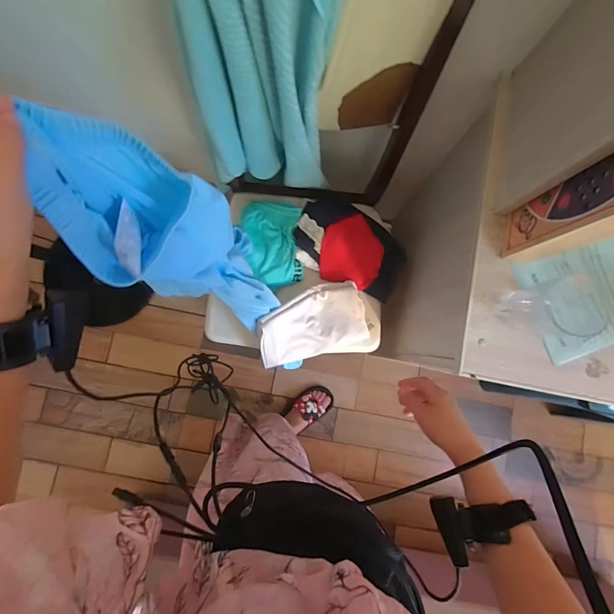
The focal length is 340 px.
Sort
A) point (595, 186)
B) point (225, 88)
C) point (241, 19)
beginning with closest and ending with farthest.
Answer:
point (595, 186) → point (241, 19) → point (225, 88)

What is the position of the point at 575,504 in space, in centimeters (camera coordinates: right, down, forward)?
(99.9, 73.4, 126.6)

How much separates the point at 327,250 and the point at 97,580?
710 mm

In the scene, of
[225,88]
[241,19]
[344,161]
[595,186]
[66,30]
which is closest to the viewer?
[595,186]

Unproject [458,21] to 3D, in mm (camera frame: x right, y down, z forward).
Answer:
(206, -389, 464)

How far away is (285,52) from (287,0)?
0.06 m

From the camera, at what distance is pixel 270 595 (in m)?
0.24

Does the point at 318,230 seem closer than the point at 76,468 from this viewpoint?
Yes

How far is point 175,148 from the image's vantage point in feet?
3.72

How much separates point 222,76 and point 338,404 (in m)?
1.04

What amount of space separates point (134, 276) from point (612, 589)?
1.80 m

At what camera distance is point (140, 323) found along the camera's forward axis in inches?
48.74

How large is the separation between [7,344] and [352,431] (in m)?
1.12

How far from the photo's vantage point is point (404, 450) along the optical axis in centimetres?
118.7

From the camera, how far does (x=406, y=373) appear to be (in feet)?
4.01

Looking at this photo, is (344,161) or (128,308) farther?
(128,308)

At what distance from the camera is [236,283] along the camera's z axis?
0.58 metres

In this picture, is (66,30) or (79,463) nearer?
(79,463)

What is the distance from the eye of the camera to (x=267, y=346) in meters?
0.76

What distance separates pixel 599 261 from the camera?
53.4cm

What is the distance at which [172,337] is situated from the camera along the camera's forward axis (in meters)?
1.25

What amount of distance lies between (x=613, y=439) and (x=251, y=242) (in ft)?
5.82

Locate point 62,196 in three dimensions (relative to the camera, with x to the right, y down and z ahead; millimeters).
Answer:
(-217, -98, 302)
